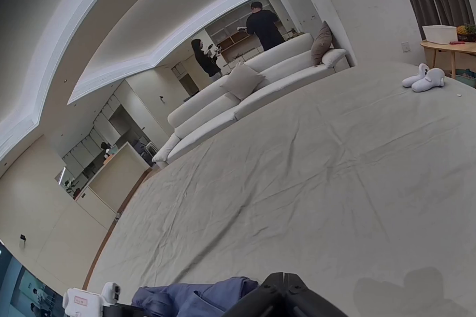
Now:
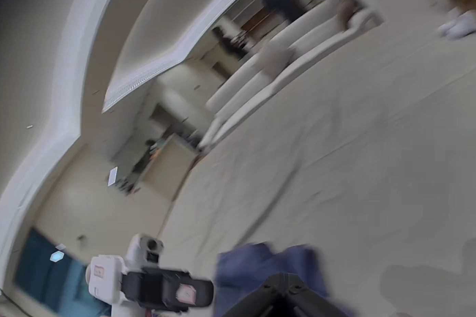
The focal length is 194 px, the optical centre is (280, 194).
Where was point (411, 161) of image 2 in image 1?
[355, 207]
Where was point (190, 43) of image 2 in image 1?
[165, 50]
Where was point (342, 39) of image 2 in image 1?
[312, 74]
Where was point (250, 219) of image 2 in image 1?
[199, 246]
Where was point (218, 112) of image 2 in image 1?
[177, 127]
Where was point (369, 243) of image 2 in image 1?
[312, 279]
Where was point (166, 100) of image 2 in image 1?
[128, 105]
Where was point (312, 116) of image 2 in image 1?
[269, 152]
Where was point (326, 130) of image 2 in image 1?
[280, 168]
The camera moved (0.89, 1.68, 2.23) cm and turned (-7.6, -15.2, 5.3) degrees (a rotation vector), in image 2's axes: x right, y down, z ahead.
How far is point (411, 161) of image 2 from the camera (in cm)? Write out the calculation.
Same point in image 1: (355, 207)
Lens distortion: too large to triangulate
Estimated depth ≈ 24.2 cm
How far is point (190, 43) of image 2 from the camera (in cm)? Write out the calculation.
Same point in image 1: (165, 50)
Lens distortion: too large to triangulate
Estimated depth ≈ 425.8 cm
